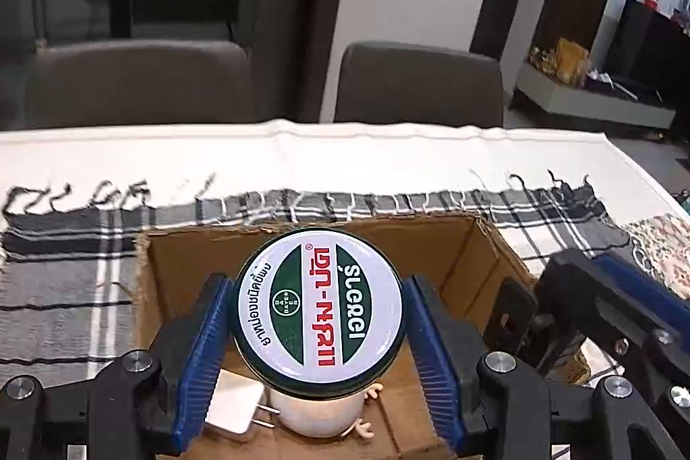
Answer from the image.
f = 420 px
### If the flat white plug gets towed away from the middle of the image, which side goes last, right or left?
Right

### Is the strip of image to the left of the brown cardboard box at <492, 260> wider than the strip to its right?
Yes

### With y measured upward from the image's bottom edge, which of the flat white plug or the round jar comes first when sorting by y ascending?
The flat white plug

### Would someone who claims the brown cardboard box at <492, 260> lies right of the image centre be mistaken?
No

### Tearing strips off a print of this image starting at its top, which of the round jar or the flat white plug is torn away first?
The round jar

